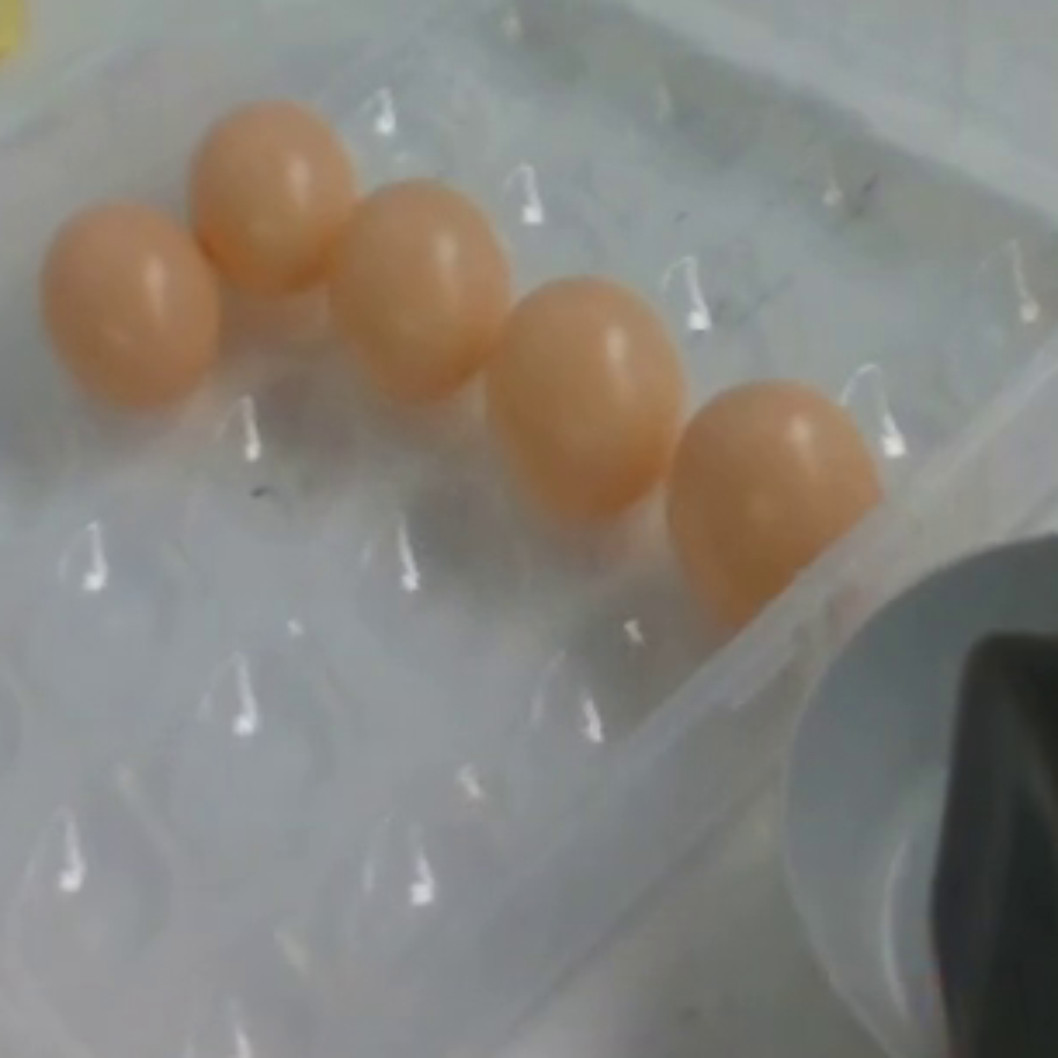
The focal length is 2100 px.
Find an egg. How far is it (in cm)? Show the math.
Pixel: (581, 376)
Edge pixels: (584, 279), (584, 518)
Apparent size = 518 - 279 = 239 px
True size ≈ 5.2 cm
Depth = focal length × true size / apparent size = 2100 × 5.2 / 239 = 45.7 cm
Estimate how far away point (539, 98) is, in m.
0.58
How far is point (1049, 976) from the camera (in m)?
0.10
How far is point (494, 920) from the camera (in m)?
0.40
